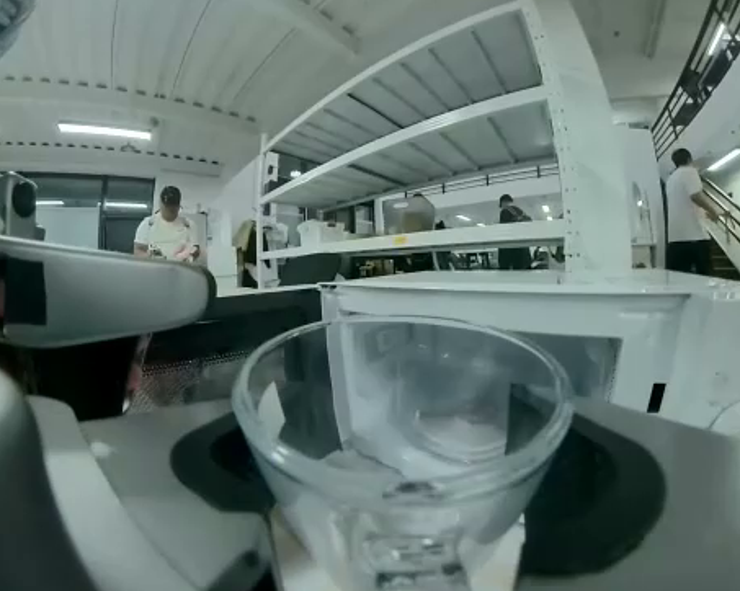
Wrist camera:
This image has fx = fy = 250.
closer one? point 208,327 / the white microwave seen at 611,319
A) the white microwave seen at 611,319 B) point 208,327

A

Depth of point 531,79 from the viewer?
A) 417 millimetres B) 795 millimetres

B

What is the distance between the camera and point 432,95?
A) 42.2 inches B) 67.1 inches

A

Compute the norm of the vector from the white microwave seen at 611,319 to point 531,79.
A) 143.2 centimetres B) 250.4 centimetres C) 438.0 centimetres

A

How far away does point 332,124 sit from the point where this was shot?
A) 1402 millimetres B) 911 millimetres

A

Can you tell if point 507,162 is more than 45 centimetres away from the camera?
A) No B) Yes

B

